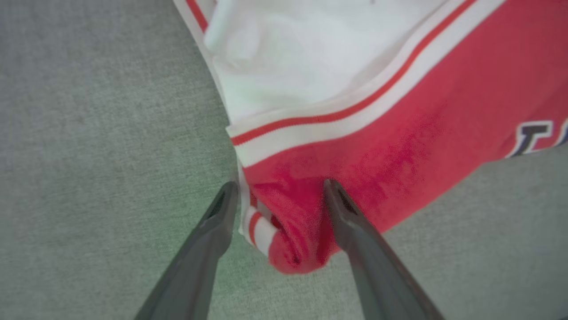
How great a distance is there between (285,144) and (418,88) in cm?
7.1

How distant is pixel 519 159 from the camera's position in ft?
0.400

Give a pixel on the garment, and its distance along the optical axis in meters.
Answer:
[399, 134], 0.107 meters

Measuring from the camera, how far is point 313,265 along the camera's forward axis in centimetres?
10.3

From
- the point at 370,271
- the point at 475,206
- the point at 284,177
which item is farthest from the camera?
the point at 475,206

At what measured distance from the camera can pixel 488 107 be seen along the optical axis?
0.106 m

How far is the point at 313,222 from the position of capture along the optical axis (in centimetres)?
10.0

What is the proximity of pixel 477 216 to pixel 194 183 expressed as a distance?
0.163 metres

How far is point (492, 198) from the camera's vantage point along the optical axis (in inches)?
4.85

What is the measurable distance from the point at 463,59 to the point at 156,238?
0.594 feet

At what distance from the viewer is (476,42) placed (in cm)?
10.4

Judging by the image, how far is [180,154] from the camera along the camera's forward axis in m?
0.109

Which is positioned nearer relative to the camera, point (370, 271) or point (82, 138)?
point (370, 271)

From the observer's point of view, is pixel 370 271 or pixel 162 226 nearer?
pixel 370 271

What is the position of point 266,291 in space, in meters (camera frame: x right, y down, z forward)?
(-0.009, 0.080, 0.122)

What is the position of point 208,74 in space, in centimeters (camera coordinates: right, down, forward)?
(-3.6, -3.9, 10.8)

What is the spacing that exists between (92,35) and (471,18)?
19.0 cm

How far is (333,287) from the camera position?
4.95 inches
